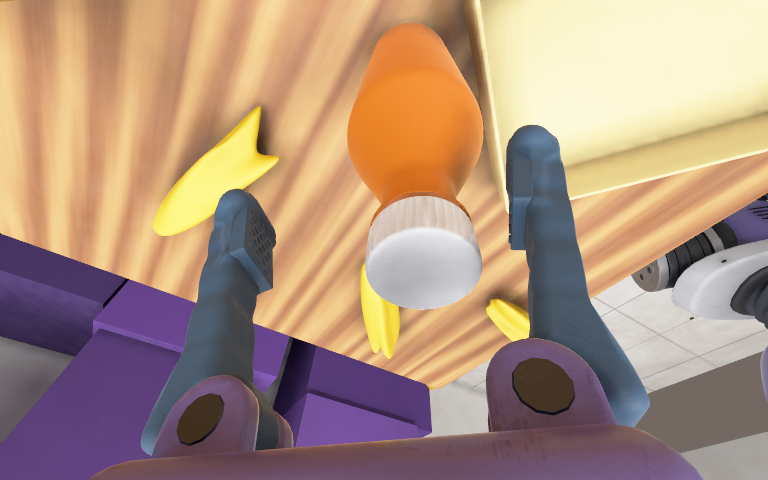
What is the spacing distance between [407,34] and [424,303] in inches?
7.74

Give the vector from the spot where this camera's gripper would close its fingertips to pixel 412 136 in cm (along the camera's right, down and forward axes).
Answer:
(1.3, -1.8, -1.2)

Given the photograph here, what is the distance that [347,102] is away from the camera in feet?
1.029

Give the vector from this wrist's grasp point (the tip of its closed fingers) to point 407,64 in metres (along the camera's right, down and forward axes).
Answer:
(0.013, -0.059, 0.013)

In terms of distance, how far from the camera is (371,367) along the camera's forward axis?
1496 mm

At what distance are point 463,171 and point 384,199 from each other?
0.040 m

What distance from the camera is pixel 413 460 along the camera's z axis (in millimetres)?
40

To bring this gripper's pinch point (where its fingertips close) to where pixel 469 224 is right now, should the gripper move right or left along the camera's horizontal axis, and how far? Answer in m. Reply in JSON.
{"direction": "right", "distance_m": 0.027}

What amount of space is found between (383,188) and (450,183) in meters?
0.025

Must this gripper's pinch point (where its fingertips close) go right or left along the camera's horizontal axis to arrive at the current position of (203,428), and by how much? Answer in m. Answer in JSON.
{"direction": "left", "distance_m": 0.032}

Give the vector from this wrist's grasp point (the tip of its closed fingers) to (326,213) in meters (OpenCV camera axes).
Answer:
(-0.070, -0.011, 0.267)

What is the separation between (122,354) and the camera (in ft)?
3.398

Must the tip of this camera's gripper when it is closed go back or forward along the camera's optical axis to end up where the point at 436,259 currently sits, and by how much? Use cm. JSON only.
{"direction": "back", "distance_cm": 4.6}

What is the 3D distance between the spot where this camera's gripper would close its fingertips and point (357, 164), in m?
0.025

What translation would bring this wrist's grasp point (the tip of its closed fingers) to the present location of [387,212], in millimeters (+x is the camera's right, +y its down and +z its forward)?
(3, 14, -39)

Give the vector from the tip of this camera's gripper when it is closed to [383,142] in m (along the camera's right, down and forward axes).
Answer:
(0.002, -0.017, -0.006)

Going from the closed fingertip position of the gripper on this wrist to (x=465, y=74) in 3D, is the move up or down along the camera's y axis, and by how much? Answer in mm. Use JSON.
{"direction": "up", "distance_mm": 130}

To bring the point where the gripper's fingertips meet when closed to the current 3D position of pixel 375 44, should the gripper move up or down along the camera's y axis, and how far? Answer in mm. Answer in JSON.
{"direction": "up", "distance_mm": 150}

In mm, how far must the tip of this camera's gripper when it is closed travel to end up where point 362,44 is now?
211

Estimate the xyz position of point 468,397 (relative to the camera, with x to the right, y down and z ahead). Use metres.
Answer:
(0.627, 1.169, 2.371)
